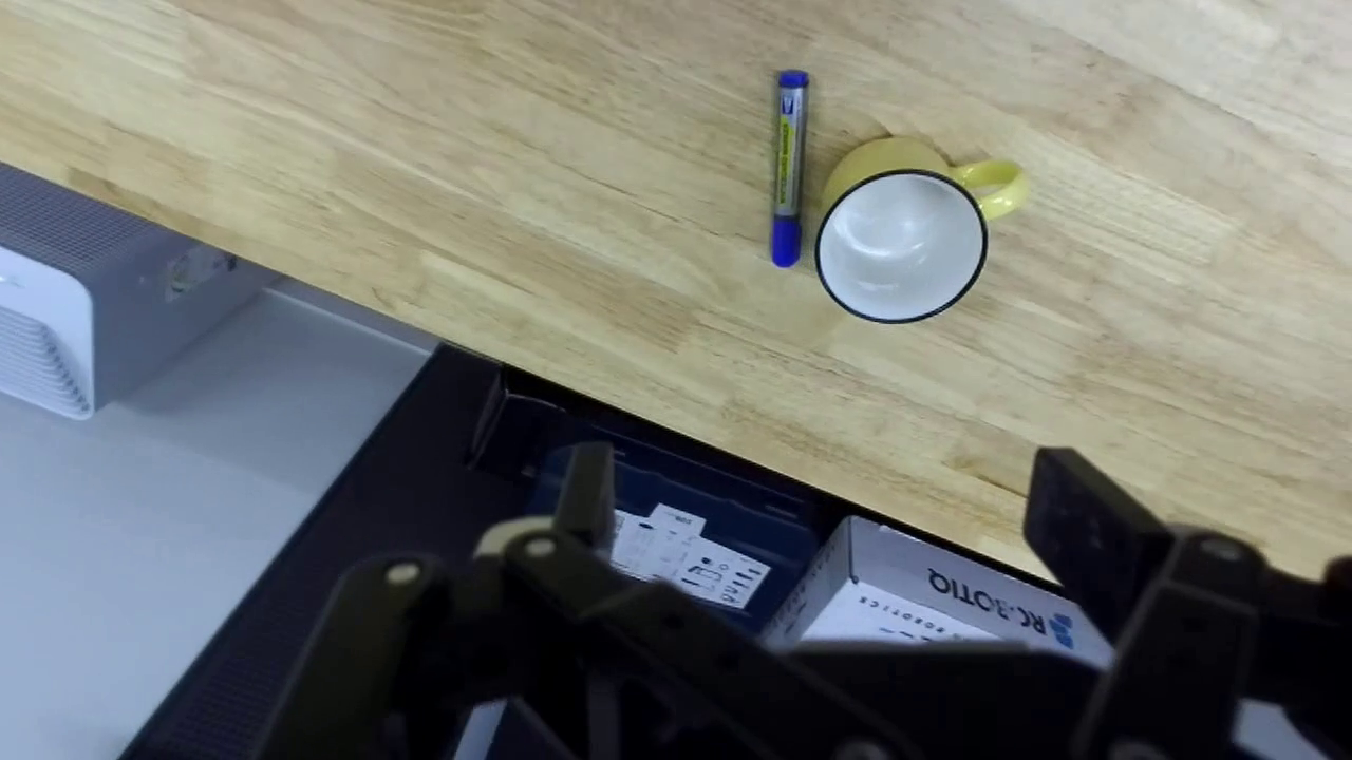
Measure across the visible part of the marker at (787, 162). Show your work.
Actual span ≈ 12.7 cm
Opposite edges: (783, 267), (792, 70)
Apparent span = √((792 − 783)² + (267 − 70)²) = 197 px
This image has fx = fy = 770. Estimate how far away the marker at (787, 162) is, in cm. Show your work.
Depth = focal length × actual span / apparent span = 770 × 12.7 / 197 = 49.6 cm
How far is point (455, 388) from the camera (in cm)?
132.9
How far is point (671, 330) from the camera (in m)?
0.594
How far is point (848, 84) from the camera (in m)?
0.482
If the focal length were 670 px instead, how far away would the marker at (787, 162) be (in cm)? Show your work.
Depth = focal length × actual span / apparent span = 670 × 12.7 / 197 = 43.2 cm
